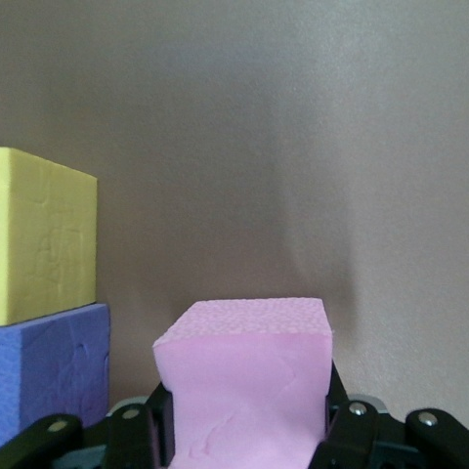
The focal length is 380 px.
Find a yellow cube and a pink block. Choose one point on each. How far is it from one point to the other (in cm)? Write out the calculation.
Yellow cube: pixel (30, 207), depth ≈ 14.3 cm
Pink block: pixel (243, 365), depth ≈ 12.0 cm
Difference in the image plane ≈ 9.9 cm
Depth difference = 14.3 - 12.0 = 2.3 cm
Straight-line distance = sqrt(difference in the image plane^2 + depth difference^2) = sqrt(9.9^2 + 2.3^2) = 10.2 cm
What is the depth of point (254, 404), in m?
0.12
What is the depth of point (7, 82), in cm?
19.6
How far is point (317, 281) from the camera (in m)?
0.19
